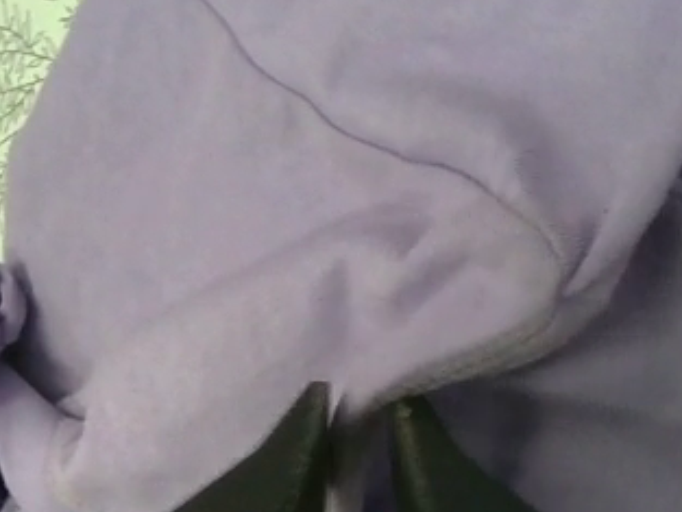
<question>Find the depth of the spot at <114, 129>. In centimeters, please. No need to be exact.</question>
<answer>The spot at <114, 129> sits about 22 cm away.</answer>
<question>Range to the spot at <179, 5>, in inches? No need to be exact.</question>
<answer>Roughly 8 in from the viewpoint.</answer>
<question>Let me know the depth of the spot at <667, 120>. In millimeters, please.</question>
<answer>Close to 128 mm.</answer>
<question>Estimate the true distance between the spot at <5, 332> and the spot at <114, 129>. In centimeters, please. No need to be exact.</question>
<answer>8 cm or so.</answer>
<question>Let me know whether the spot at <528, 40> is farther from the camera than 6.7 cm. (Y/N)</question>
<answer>Y.</answer>
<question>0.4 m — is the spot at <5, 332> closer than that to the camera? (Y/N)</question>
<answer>Y.</answer>
